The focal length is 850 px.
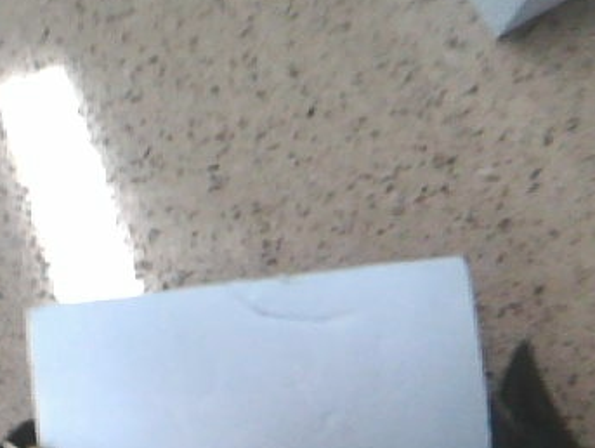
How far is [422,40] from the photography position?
0.712 ft

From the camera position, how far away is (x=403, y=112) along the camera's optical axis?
0.214 m

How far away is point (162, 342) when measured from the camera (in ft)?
0.367

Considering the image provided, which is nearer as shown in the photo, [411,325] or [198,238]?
[411,325]

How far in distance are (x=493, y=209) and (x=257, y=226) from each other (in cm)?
5.7

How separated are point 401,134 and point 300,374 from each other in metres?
0.111

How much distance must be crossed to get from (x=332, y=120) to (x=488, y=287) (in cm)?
5.5

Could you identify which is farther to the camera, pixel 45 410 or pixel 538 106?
pixel 538 106

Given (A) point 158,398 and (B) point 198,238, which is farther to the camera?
(B) point 198,238

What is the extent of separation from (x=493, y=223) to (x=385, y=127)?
3.5 centimetres

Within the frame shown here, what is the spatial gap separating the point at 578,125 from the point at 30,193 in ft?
0.444

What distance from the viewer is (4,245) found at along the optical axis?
8.03 inches

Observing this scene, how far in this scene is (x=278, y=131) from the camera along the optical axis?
211mm

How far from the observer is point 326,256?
0.678ft

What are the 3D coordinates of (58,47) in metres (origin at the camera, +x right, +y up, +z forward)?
(-0.060, 0.044, 0.212)

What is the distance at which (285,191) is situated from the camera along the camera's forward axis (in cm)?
20.9

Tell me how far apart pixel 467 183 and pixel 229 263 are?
0.201 ft

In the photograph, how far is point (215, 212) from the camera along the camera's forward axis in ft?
0.680

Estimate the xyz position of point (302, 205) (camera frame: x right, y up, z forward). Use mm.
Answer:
(1, 4, 209)

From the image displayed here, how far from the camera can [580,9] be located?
0.723 feet

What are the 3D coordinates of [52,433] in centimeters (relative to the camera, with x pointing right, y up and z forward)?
(-3.1, -2.6, 10.5)
